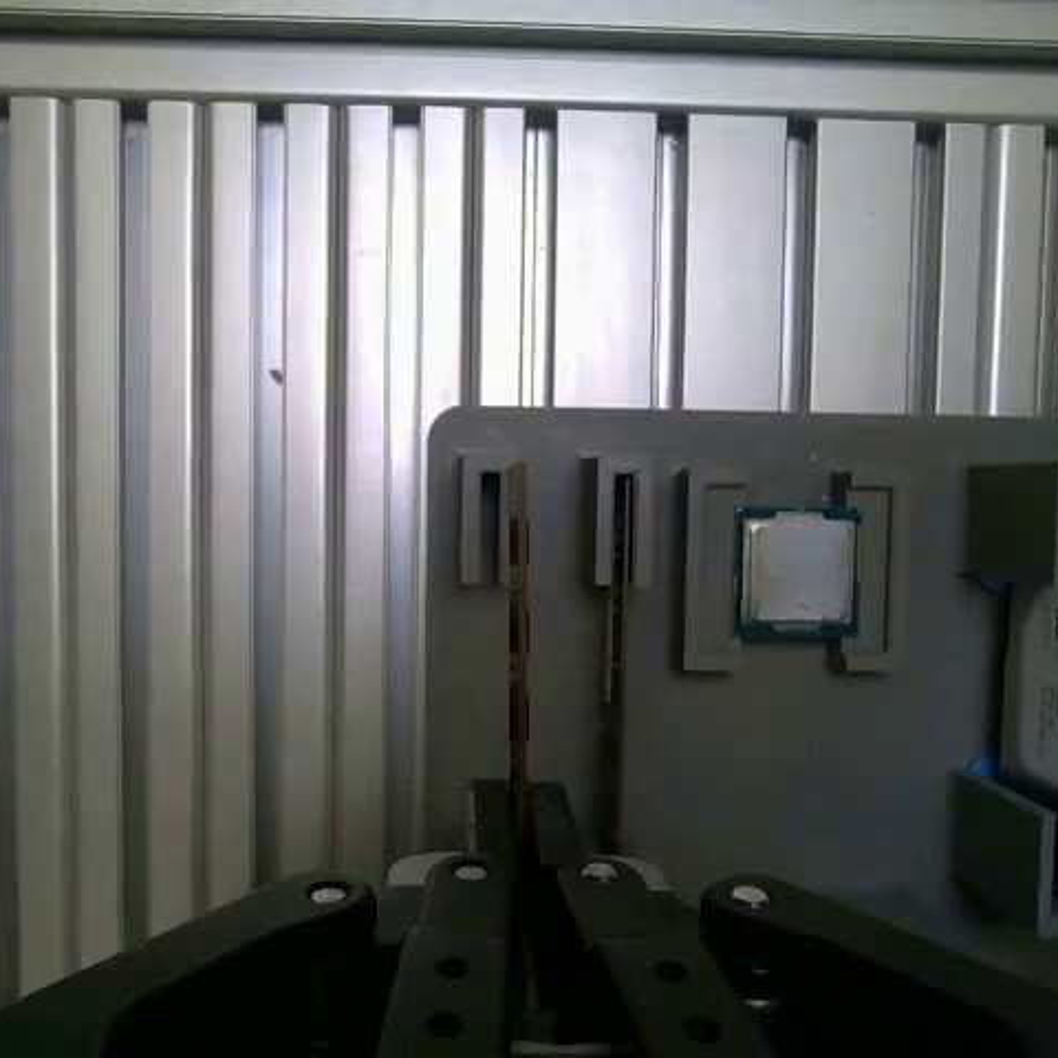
For the square silver processor chip, the width is 34 mm.
